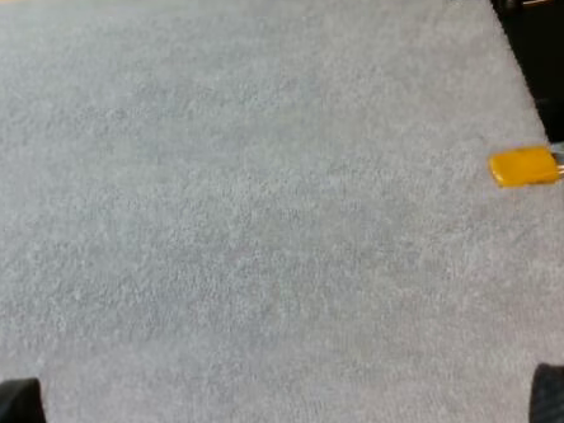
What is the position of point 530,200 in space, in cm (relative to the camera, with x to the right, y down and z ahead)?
(14.0, -0.6, 44.6)

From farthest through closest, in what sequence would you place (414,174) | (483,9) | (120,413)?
1. (483,9)
2. (414,174)
3. (120,413)

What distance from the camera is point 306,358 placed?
0.380m

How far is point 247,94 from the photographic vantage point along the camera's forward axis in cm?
55.4

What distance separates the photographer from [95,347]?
0.400 meters

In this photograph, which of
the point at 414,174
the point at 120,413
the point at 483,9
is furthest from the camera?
the point at 483,9

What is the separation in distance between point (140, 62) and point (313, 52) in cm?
13.4

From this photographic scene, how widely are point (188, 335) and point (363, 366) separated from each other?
0.092 meters

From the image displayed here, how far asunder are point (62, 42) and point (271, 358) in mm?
377

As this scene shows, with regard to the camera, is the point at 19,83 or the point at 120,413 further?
the point at 19,83

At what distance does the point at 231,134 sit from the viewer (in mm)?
523

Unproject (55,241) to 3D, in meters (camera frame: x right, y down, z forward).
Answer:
(-0.138, 0.018, 0.465)

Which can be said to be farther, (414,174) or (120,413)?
(414,174)

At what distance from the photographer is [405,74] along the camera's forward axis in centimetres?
54.8

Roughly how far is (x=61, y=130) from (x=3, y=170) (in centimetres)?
5.2

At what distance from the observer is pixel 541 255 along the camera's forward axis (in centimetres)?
41.5

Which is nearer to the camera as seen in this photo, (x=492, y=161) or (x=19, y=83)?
(x=492, y=161)

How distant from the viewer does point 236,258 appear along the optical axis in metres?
0.436

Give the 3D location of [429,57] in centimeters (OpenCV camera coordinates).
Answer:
(10.4, -10.8, 55.9)

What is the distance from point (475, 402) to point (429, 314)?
54mm

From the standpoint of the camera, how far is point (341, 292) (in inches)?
16.08

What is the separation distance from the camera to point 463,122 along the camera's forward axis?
0.502 meters

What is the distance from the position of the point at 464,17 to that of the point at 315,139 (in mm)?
169
